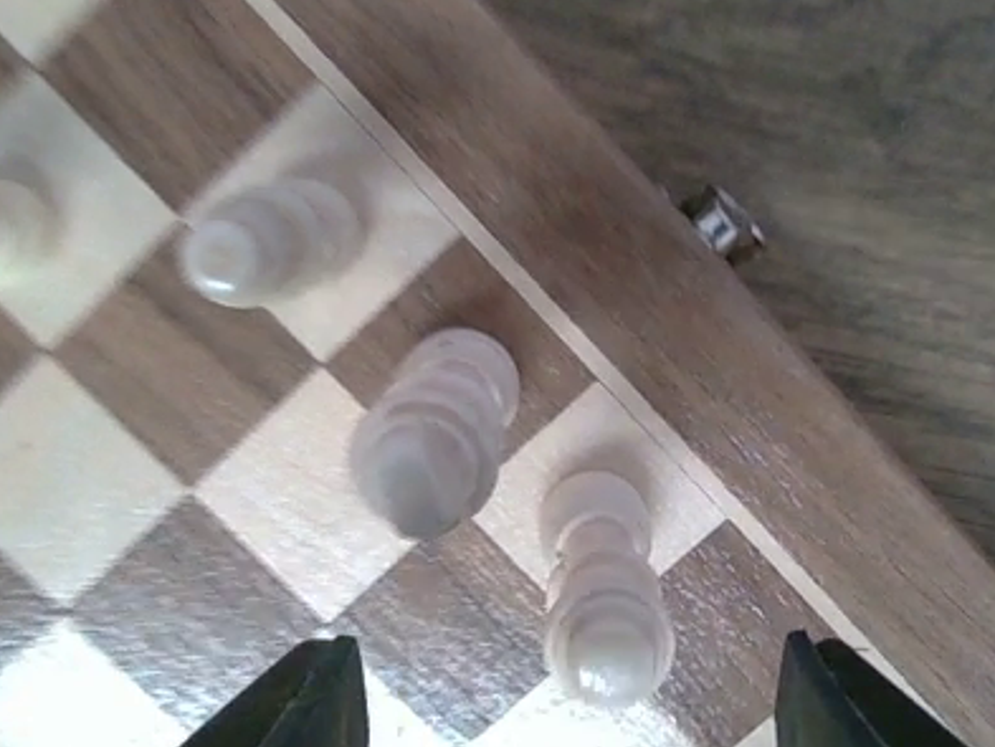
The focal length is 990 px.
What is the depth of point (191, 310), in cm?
15.1
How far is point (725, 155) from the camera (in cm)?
17.3
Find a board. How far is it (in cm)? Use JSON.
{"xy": [56, 507], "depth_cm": 15.6}
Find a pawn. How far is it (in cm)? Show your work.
Pixel: (606, 646)
Edge pixels: (551, 591), (660, 588)
Size in the image = √((660 − 551)² + (591 − 588)²) = 109 px
Real size ≈ 1.3 cm
Distance = focal length × real size ÷ size in the image = 990 × 1.3 ÷ 109 = 11.8 cm
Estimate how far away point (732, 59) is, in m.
0.170
